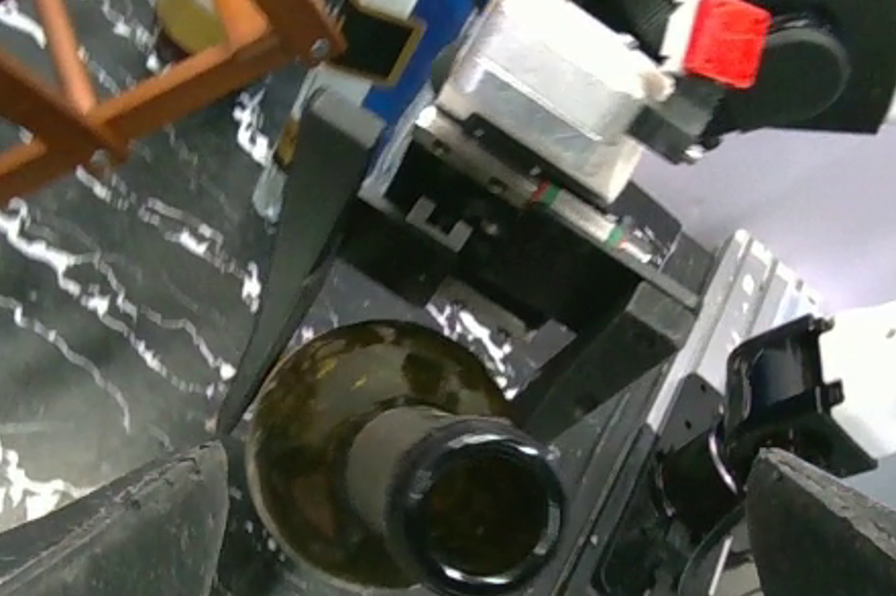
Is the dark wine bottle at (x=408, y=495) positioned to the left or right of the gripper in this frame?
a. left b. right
a. left

